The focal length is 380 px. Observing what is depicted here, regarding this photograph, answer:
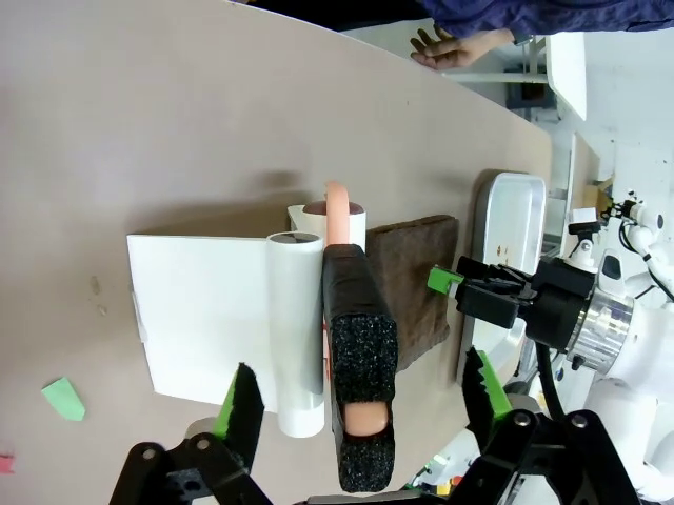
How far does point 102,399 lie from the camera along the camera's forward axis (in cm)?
19.0

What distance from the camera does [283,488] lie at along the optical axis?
0.333m

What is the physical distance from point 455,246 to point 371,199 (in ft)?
0.562

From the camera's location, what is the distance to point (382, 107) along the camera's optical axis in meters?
0.317

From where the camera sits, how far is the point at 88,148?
15.9 centimetres

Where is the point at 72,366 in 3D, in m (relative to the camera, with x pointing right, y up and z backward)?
(-0.155, -0.054, -0.174)

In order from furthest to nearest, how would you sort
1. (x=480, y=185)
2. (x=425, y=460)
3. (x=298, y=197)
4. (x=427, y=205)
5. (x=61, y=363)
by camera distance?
1. (x=425, y=460)
2. (x=480, y=185)
3. (x=427, y=205)
4. (x=298, y=197)
5. (x=61, y=363)

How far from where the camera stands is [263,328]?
189mm

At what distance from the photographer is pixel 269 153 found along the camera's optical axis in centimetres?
24.5

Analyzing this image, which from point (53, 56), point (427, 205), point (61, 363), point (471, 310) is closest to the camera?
point (53, 56)

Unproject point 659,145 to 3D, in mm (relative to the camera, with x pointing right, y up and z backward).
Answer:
(2799, 1127, -2409)

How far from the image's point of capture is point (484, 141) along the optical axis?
1.585 ft

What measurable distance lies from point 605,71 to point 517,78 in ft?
8.809

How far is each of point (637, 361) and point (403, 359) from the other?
0.821 ft

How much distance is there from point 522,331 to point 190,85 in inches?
31.48

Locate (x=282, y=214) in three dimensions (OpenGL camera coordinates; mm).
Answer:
(-44, 42, -265)

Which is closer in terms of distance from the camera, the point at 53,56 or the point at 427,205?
the point at 53,56

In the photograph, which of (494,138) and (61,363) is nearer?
(61,363)

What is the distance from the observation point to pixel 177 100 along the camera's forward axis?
0.188 m

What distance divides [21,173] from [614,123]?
3916mm

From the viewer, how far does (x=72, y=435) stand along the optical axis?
0.578ft

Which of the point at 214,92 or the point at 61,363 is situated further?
the point at 214,92

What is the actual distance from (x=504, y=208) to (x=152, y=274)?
0.551m
